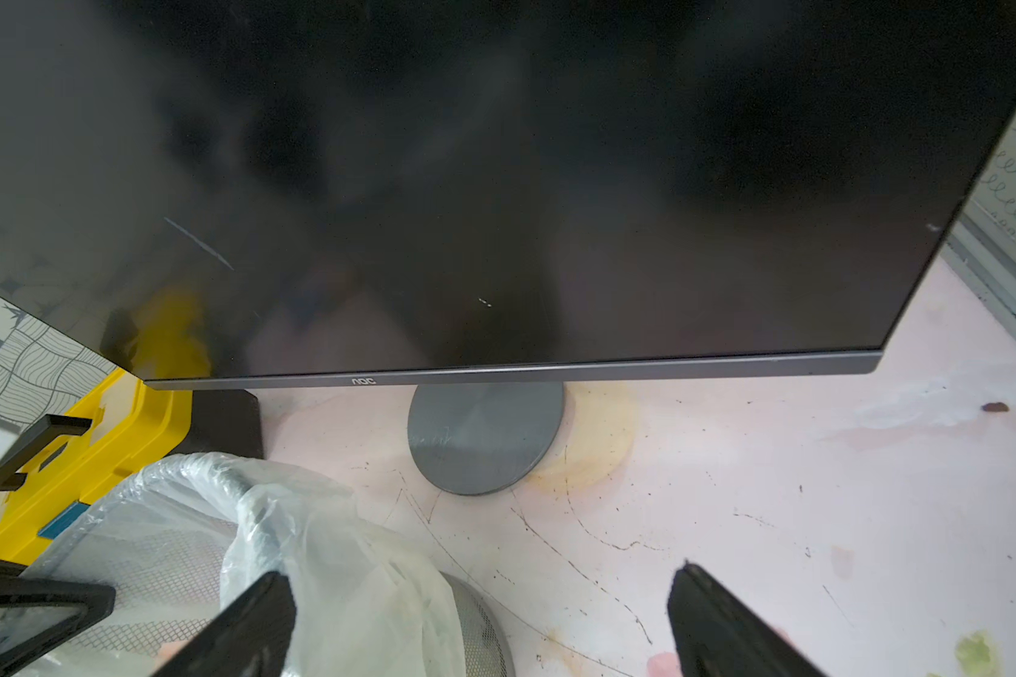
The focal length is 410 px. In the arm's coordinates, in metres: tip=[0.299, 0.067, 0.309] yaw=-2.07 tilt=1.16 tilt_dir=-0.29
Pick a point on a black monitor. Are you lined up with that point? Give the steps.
Black monitor: at (467, 189)
Going straight down, the gripper lands at: (643, 658)
Error right in the image ≈ 0.000 m
Error up in the image ≈ 0.132 m
Image right, in the arm's axes = (cos(yaw), sin(yaw)) = (cos(-2.07), sin(-2.07)) = (-0.479, -0.878)
Image up, in the arm's axes = (-sin(yaw), cos(yaw)) = (0.878, -0.479)
Move = error right · image right + error up · image up = 0.000 · (-0.479, -0.878) + 0.132 · (0.878, -0.479) = (0.116, -0.063) m
Goal = tip + move = (0.299, 0.067) + (0.116, -0.063) = (0.415, 0.004) m
Distance to move = √(0.116² + (-0.063)²) = 0.132 m
Lined up (within 0.02 m)? 0.132 ≥ 0.02, so no
